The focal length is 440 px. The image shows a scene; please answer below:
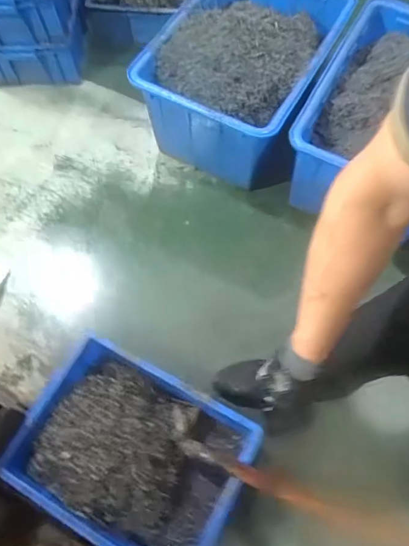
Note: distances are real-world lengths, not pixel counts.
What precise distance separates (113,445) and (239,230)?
73.7 centimetres

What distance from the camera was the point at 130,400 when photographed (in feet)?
3.51

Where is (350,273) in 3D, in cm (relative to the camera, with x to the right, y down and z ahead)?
(15.1, 0.0, 45.7)

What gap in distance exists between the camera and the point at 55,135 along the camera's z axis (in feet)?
4.93

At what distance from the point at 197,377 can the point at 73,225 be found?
24.19 inches

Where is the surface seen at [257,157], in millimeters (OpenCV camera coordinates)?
(151, -330, 1237)

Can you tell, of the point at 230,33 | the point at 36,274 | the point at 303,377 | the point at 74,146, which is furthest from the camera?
the point at 74,146

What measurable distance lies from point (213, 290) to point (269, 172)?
40.4cm

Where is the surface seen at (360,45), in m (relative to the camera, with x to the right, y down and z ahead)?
(0.471, -0.689, 1.288)

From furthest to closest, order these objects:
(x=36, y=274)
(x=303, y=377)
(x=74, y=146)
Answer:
(x=74, y=146)
(x=36, y=274)
(x=303, y=377)

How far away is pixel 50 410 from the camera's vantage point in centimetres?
104.3

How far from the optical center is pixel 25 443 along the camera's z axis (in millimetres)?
1005

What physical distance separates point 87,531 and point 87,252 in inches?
29.05

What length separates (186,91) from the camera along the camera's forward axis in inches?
46.40

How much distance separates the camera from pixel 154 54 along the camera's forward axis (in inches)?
47.47

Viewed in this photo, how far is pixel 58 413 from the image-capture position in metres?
1.04

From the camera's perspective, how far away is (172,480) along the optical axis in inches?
41.13

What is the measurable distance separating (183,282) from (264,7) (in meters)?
0.87

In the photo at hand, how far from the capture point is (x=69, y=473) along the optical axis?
97.2cm

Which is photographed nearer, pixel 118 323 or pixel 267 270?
pixel 118 323

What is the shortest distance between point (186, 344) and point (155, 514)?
1.407 feet

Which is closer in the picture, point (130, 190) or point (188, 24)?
point (188, 24)

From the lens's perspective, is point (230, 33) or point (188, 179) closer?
point (230, 33)
